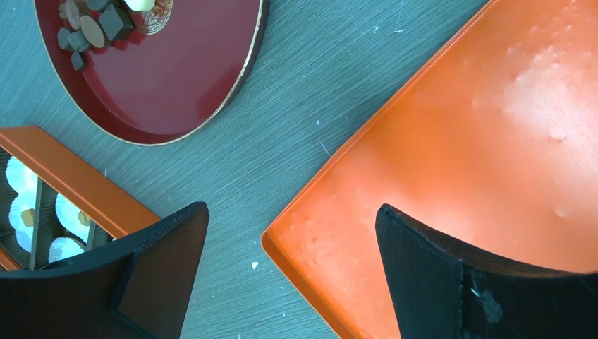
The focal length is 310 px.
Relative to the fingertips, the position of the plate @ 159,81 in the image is higher.
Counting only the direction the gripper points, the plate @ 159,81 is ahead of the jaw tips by 21 cm.
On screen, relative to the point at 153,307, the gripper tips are higher.
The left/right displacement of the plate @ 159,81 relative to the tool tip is 14 cm to the left.
